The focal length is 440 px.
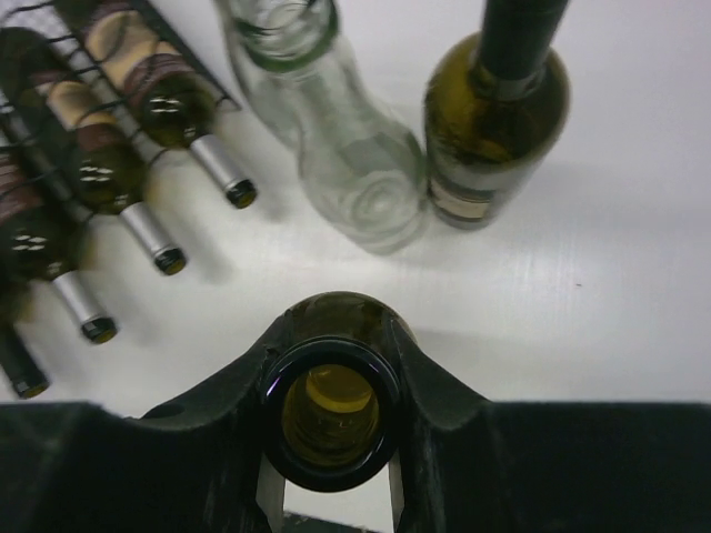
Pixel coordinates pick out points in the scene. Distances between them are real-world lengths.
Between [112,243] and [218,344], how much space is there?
0.16 meters

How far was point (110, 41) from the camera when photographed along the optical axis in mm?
387

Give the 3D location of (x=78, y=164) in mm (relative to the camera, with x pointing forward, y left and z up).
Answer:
(387, 252, 94)

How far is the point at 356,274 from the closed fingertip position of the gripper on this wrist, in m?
0.27

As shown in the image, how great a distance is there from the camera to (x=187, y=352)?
1.440 ft

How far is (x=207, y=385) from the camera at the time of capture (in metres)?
0.09

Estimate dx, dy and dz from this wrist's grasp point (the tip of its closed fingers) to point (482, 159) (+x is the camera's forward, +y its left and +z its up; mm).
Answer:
(71, -69, 75)

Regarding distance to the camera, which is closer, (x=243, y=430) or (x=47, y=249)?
(x=243, y=430)

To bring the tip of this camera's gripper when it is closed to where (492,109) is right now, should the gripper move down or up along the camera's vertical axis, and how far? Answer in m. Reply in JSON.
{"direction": "up", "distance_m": 0.092}

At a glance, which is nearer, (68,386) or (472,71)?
(472,71)

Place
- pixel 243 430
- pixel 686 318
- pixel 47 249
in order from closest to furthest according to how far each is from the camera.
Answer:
pixel 243 430 < pixel 686 318 < pixel 47 249

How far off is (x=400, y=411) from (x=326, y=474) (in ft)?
0.07

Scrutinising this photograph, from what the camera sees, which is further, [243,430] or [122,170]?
[122,170]

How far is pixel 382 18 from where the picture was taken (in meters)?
0.43

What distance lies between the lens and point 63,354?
46.2 cm

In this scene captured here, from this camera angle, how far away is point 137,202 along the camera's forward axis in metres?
0.40

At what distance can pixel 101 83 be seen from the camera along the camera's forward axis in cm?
44.9

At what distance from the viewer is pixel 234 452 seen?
0.239 feet

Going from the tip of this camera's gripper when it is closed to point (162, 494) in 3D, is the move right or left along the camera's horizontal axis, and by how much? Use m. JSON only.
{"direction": "left", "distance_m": 0.018}

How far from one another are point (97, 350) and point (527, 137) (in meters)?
0.46

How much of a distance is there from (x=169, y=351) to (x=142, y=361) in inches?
1.26

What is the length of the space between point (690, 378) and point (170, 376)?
1.564ft

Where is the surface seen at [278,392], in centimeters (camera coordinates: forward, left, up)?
(9.4, 1.7, -2.7)

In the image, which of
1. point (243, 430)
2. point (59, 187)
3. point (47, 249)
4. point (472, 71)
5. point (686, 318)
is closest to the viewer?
point (243, 430)

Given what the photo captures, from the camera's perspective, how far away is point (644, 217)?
37.9 centimetres

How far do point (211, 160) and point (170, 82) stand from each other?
0.08 meters

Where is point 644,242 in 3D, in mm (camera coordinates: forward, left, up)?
(377, -250, 23)
